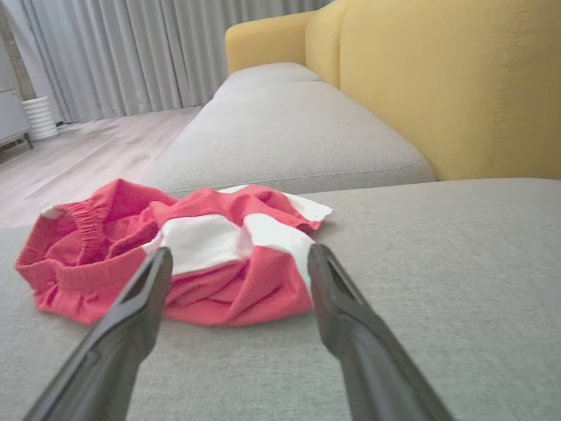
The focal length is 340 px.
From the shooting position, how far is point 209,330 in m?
0.219

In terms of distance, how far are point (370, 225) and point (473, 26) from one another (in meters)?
0.399

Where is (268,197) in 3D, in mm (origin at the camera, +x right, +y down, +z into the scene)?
(-11, -11, 312)

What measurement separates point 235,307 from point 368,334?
0.481 feet

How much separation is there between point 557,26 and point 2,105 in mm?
3049

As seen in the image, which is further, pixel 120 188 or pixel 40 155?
pixel 40 155

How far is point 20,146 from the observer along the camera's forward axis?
272.4 cm

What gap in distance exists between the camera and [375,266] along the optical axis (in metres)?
0.276

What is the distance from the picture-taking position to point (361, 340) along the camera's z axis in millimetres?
73

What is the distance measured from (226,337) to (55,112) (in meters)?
4.193

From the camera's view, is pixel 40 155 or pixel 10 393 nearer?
pixel 10 393

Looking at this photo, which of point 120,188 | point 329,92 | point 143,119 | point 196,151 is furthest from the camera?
point 143,119

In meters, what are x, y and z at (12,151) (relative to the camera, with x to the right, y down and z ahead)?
(-2.248, -0.504, 2.574)

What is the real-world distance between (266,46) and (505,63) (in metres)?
2.373

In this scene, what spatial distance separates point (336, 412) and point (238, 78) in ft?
7.000

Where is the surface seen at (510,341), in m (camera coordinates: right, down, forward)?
(0.134, 0.077, 0.209)

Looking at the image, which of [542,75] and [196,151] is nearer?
[542,75]

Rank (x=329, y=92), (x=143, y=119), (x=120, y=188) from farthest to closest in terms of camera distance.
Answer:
(x=143, y=119)
(x=329, y=92)
(x=120, y=188)

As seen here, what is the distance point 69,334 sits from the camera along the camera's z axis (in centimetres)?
21.9

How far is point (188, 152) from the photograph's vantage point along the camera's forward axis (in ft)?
2.322

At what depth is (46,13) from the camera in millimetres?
3067

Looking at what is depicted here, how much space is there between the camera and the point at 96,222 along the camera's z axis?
25.1 cm

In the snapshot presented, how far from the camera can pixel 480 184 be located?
0.438 metres
